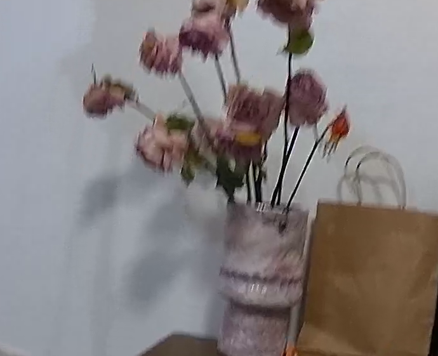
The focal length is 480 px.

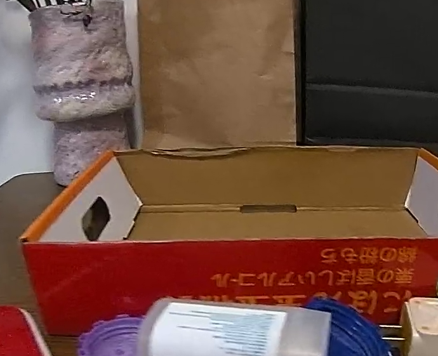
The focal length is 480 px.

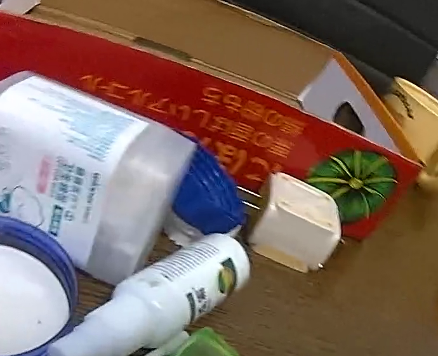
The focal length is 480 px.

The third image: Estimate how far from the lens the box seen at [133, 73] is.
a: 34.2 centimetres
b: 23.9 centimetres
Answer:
b
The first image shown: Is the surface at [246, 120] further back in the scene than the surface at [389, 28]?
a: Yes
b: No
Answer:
b
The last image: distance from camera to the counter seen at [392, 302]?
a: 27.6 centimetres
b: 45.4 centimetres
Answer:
a
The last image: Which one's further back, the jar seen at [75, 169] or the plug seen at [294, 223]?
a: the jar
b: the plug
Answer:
b
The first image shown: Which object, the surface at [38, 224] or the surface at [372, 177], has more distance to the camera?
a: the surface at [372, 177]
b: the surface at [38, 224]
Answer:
b
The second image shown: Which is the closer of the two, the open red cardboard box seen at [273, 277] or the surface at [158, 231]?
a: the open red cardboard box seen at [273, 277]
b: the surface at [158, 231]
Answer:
a
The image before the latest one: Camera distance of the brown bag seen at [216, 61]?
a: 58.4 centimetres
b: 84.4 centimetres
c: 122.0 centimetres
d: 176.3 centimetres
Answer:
a
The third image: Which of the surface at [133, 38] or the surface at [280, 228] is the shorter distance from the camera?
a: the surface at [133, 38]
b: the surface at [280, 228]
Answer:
b
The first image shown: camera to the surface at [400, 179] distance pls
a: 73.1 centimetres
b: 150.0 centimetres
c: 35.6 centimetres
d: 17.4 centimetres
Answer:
a
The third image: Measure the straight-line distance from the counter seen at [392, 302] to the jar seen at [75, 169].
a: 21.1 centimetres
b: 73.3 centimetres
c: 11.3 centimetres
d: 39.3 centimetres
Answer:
a
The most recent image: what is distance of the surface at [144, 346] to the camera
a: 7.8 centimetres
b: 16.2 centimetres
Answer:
b
